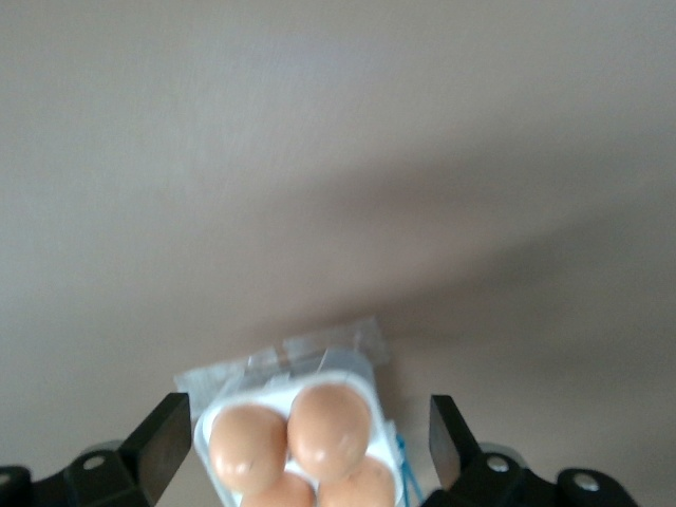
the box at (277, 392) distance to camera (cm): 21
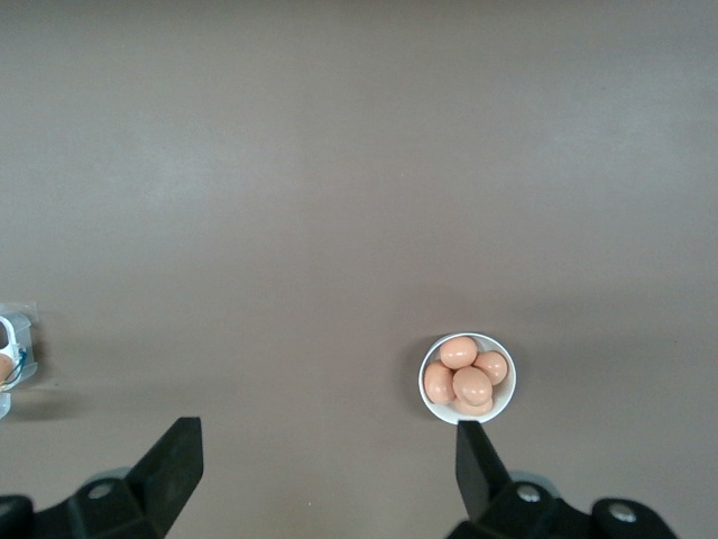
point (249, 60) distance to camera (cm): 53
